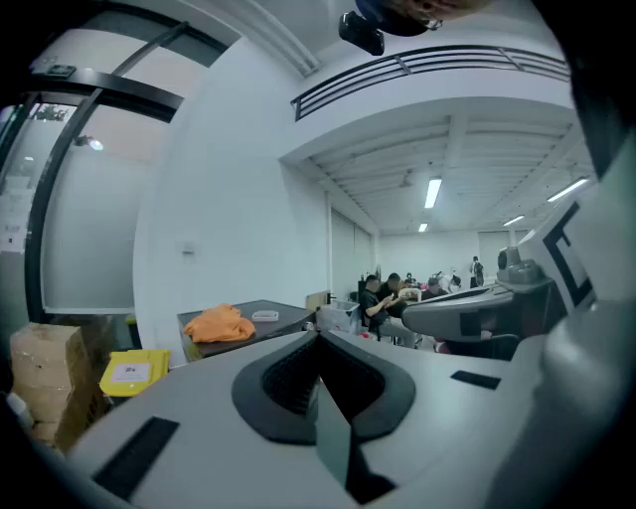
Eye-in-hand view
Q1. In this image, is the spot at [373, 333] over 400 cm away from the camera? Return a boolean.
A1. False

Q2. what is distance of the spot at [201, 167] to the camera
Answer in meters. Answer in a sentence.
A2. Measured from the camera, the spot at [201, 167] is 0.917 m away.

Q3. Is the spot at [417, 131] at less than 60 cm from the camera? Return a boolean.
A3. False

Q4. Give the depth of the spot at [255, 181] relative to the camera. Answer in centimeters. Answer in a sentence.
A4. The depth of the spot at [255, 181] is 136.1 cm.

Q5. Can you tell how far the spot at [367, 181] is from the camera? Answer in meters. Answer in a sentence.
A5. The camera is separated from the spot at [367, 181] by 2.487 m.

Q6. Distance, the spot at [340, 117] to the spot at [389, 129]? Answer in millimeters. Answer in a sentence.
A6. The actual distance between the spot at [340, 117] and the spot at [389, 129] is close to 647 mm.

